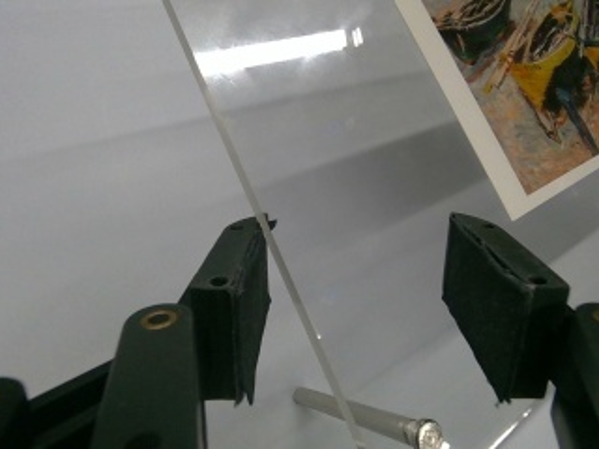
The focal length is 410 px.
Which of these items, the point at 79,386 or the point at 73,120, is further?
the point at 73,120

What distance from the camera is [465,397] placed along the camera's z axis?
0.160 meters

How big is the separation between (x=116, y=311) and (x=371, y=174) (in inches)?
5.80

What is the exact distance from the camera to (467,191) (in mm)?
238

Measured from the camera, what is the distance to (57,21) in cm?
27.8

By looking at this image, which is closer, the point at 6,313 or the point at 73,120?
the point at 6,313

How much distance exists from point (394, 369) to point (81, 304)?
0.126 metres

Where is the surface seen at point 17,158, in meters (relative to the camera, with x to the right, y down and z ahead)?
(-0.136, -0.032, 0.199)

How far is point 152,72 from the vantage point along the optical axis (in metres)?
0.260

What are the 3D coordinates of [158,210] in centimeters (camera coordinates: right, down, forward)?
(-6.6, -0.7, 19.4)

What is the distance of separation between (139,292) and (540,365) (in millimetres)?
144

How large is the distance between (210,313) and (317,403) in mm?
92

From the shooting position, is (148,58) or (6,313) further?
(148,58)

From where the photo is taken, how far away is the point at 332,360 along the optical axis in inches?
6.31

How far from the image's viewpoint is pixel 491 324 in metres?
0.080

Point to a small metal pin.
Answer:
[367, 421]

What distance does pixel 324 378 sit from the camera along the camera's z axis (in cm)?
15.6

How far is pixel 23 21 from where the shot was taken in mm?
271
